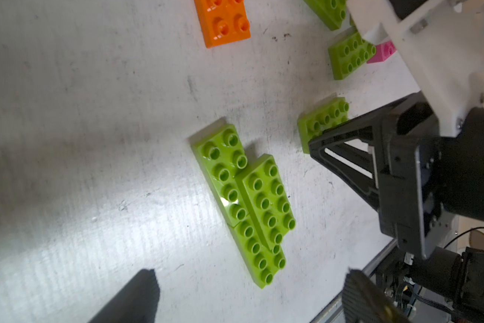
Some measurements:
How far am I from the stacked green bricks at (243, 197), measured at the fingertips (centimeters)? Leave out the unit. 8.5
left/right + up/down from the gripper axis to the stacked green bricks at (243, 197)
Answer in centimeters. left: 0.5; down: 2.6
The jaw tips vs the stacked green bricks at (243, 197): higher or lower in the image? lower
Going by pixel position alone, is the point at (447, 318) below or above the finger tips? below
